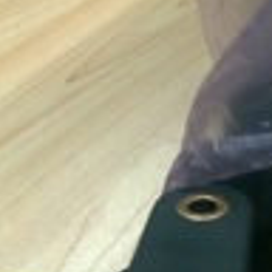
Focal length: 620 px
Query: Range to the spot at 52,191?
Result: 10in
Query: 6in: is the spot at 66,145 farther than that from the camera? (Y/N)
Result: Y
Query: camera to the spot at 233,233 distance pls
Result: 3in
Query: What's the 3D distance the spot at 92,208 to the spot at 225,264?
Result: 7in
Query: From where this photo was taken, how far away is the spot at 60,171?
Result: 10in
